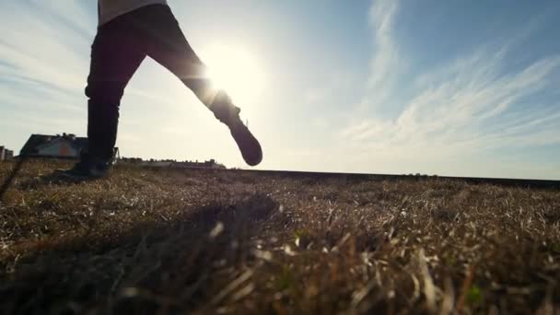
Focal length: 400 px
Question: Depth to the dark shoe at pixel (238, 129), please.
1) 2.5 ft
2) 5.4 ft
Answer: 2) 5.4 ft

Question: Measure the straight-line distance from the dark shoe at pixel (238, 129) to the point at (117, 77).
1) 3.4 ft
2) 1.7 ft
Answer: 2) 1.7 ft

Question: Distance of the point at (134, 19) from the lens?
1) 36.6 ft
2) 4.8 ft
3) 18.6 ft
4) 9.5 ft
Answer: 2) 4.8 ft

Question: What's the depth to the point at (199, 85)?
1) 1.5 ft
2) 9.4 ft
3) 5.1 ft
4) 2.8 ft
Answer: 3) 5.1 ft

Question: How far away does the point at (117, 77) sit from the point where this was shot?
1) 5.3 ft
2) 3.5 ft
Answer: 1) 5.3 ft

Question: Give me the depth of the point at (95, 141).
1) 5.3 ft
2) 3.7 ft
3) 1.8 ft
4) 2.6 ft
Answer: 1) 5.3 ft

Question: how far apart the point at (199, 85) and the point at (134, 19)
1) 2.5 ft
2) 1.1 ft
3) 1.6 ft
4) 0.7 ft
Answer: 2) 1.1 ft

